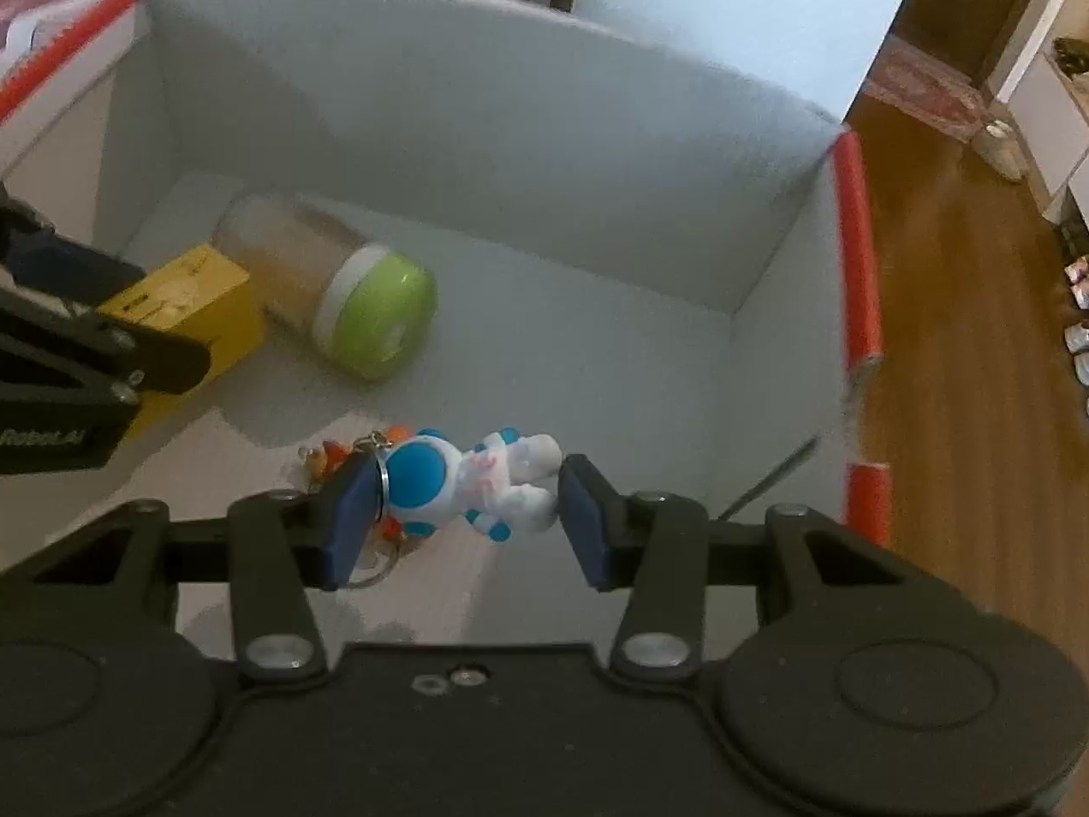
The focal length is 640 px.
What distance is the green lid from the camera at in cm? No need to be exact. 20 centimetres
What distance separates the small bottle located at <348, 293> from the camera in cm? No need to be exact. 20 centimetres
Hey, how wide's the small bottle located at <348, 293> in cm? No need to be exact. 4 centimetres
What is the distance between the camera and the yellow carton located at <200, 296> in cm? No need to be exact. 18 centimetres
